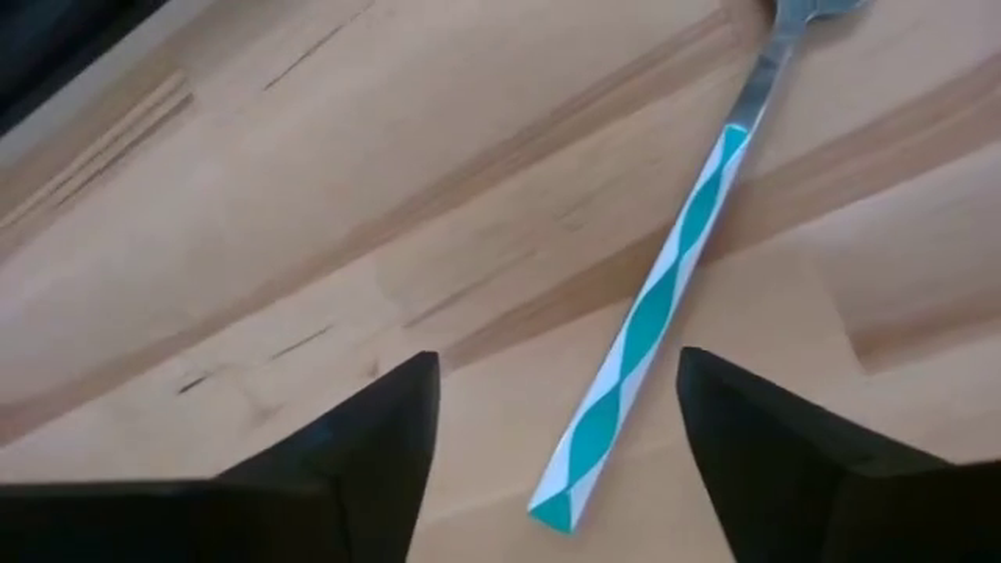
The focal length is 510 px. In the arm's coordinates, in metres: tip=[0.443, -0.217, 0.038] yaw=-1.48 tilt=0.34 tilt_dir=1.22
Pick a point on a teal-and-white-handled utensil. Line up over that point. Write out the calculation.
Teal-and-white-handled utensil: at (585, 444)
Spot straight below the gripper: (588, 319)
Error right in the image ≈ 0.003 m
Error up in the image ≈ -0.033 m
Image right, in the arm's axes = (cos(yaw), sin(yaw)) = (cos(-1.48), sin(-1.48)) = (0.091, -0.996)
Image up, in the arm's axes = (-sin(yaw), cos(yaw)) = (0.996, 0.091)
Move = error right × image right + error up × image up = 0.003 × (0.091, -0.996) + (-0.033) × (0.996, 0.091) = (-0.033, -0.006) m
Target = tip + move = (0.443, -0.217) + (-0.033, -0.006) = (0.410, -0.223) m
Distance to move = √((-0.033)² + (-0.006)²) = 0.034 m
Lined up already (within 0.02 m)? 0.034 ≥ 0.02, so no
